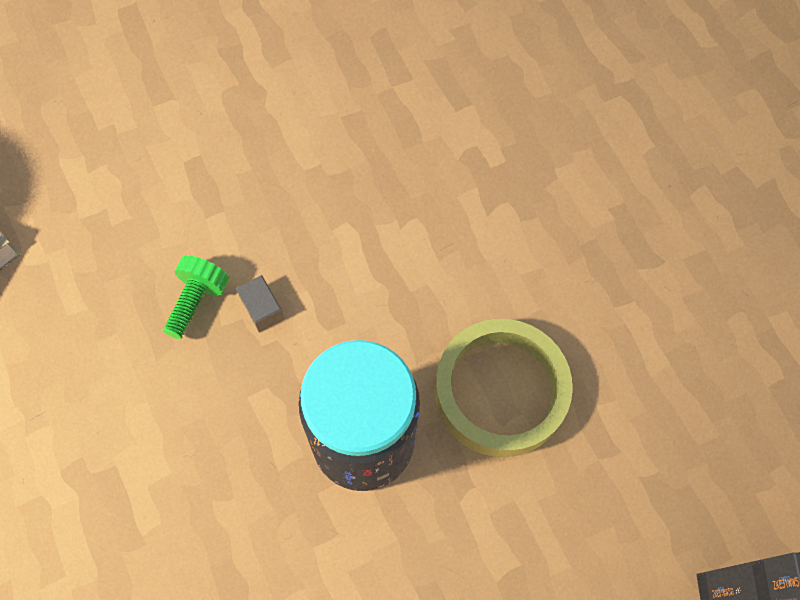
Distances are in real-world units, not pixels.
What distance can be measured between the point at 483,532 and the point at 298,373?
175mm

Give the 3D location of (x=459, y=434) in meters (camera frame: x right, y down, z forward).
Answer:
(0.042, 0.094, 0.598)

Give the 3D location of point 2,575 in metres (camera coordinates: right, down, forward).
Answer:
(-0.267, 0.185, 0.575)

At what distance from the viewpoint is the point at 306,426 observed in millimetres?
506

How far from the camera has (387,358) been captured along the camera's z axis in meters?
0.504

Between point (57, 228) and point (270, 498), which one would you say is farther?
point (57, 228)

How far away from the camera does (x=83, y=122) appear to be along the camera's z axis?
27.87 inches

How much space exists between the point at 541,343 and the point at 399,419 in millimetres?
167

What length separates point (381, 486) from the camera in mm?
590

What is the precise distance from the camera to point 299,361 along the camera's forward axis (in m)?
0.634

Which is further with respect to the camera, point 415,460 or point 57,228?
point 57,228

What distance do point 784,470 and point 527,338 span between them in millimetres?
205

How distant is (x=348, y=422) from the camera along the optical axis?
0.489 m

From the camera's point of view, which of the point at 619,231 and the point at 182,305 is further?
the point at 619,231

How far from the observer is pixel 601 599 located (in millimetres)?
575

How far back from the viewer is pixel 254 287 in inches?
24.86

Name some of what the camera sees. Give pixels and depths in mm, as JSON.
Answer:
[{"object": "bolt", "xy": [193, 291], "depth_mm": 626}]

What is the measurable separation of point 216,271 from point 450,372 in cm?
18.6
